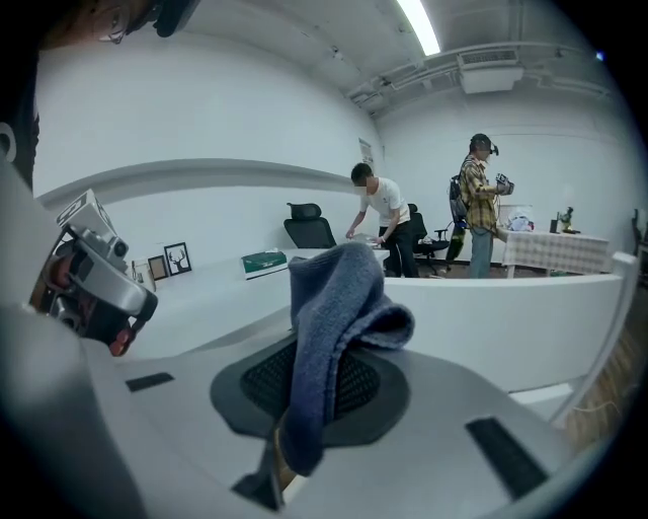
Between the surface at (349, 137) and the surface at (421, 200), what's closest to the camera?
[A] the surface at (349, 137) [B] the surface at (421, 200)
A
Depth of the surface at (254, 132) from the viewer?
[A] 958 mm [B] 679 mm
A
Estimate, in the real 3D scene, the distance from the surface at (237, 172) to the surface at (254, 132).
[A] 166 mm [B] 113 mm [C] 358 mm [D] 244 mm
C
